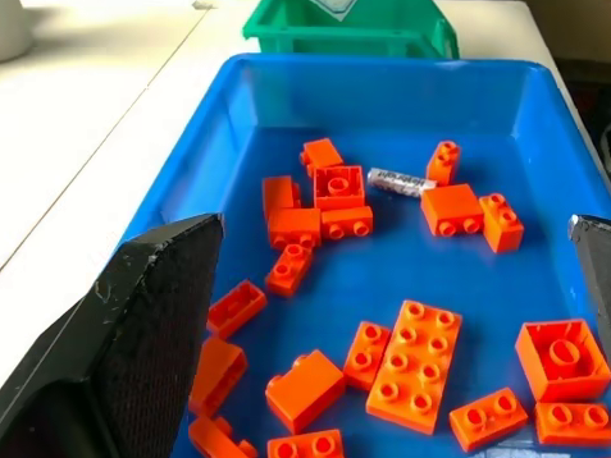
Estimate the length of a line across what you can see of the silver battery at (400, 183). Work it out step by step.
Actual span: about 3.7 cm
Opposite edges: (368, 176), (426, 189)
Span in pixels = sqrt((426 - 368)^2 + (189 - 176)^2) = 59 px
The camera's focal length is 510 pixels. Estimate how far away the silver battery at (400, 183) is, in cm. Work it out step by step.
Depth = focal length * actual span / span in pixels = 510 * 3.7 / 59 = 32.0 cm
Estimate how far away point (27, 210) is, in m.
0.326
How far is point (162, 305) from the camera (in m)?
0.070
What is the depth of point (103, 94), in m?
0.446
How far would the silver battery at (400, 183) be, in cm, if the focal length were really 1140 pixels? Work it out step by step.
Depth = focal length * actual span / span in pixels = 1140 * 3.7 / 59 = 71.5 cm
